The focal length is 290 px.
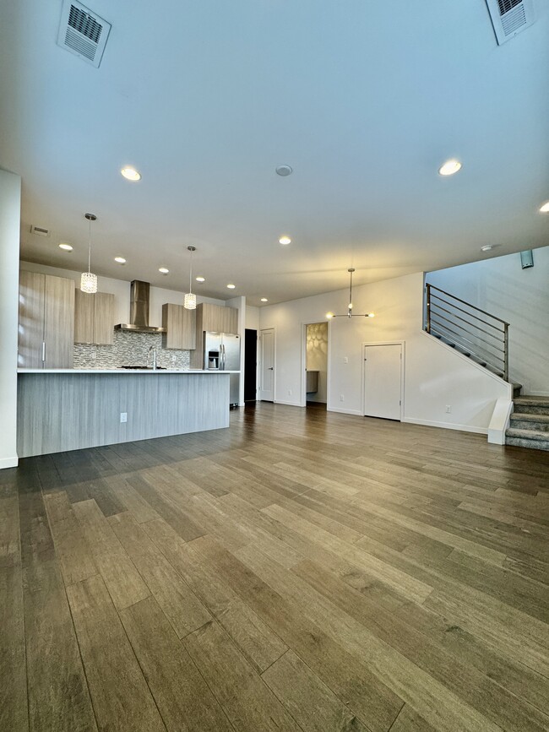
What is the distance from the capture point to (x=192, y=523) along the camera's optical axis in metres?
2.01

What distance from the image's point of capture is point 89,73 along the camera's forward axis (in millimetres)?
1871

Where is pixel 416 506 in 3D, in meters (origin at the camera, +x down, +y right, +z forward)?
(1.12, 1.13, 2.29)

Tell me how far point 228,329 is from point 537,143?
6454 millimetres

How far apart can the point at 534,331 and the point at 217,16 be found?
22.8ft

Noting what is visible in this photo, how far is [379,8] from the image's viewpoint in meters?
1.51

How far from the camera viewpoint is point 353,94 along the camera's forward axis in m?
1.97

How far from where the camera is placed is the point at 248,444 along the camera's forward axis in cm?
405

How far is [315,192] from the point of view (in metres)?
3.08

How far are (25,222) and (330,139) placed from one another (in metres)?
4.17

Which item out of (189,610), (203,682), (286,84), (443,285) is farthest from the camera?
(443,285)

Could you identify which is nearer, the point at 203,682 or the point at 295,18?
the point at 203,682

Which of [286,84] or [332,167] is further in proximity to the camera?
[332,167]

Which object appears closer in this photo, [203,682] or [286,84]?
[203,682]

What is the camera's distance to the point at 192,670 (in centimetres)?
104

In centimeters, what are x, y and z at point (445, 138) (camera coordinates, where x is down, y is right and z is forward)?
(-184, 138, 233)

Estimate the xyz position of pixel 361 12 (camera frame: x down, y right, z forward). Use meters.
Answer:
(-1.88, 0.46, 1.53)

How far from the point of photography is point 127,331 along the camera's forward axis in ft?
21.6

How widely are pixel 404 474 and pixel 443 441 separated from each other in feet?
6.03

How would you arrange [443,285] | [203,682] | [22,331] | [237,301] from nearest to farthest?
[203,682], [22,331], [443,285], [237,301]

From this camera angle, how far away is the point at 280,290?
7.16 meters

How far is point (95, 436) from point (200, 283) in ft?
13.6

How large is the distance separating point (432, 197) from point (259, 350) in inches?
259
